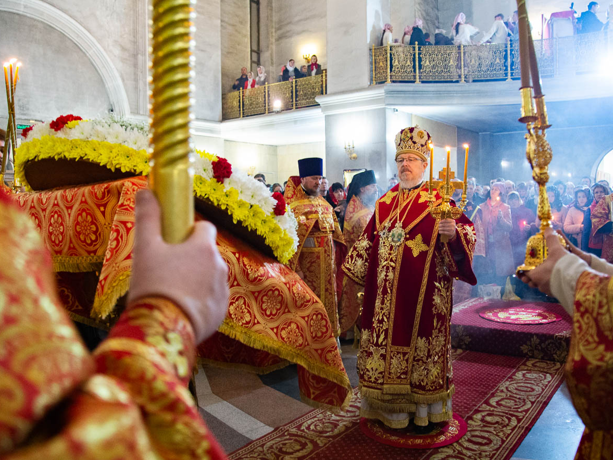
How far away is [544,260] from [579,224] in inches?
282

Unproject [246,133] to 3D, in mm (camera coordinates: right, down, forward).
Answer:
(-2086, -3374, 17297)

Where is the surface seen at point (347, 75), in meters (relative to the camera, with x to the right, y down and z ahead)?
(1.08, -4.07, 12.90)

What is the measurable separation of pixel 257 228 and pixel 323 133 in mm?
16098

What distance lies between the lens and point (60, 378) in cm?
44

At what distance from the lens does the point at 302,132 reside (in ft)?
55.7

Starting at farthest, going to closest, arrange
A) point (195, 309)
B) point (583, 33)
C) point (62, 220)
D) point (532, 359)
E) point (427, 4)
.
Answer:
1. point (427, 4)
2. point (583, 33)
3. point (532, 359)
4. point (62, 220)
5. point (195, 309)

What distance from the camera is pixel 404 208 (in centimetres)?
346

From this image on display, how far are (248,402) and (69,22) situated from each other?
506 inches

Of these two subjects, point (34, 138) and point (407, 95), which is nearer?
point (34, 138)

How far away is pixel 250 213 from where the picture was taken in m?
1.55

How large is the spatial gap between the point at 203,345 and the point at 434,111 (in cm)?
1266

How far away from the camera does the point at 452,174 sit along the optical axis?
291 cm

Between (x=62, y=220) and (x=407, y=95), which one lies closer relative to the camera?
(x=62, y=220)

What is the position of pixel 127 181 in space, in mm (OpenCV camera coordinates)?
(-537, -146, 1503)

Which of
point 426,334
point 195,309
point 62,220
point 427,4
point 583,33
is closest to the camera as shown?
point 195,309

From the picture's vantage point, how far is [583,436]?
49.8 inches

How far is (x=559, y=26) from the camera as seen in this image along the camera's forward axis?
40.7 feet

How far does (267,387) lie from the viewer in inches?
167

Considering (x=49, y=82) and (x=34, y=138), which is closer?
(x=34, y=138)

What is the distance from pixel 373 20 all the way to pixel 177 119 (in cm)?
1338

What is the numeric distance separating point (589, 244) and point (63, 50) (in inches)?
524

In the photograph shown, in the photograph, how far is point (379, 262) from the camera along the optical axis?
3434 millimetres
